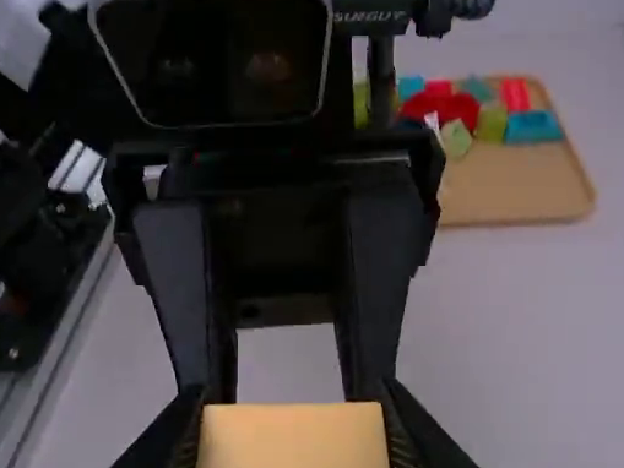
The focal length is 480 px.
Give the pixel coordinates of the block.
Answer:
(293, 466)

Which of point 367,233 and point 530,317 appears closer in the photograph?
point 367,233

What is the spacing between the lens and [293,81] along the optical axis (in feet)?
0.326

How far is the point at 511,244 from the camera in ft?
1.572

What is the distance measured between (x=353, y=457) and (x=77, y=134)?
20.8 centimetres

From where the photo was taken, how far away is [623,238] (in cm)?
46.5

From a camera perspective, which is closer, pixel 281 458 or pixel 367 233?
pixel 281 458

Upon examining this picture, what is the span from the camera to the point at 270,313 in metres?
0.165

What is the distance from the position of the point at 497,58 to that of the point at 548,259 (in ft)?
1.249

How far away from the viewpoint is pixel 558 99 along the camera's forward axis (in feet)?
2.049

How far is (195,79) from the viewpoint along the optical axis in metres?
0.095

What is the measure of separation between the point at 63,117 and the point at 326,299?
158 millimetres

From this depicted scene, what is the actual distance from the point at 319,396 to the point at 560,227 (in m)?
0.292

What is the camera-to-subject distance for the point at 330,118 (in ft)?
0.453

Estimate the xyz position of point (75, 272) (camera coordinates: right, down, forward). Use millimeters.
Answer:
(-243, 40, 484)

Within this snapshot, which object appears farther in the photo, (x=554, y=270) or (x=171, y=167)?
(x=554, y=270)

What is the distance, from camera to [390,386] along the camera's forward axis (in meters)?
0.088

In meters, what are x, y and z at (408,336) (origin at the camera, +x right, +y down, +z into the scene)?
(0.085, 0.090, 0.427)
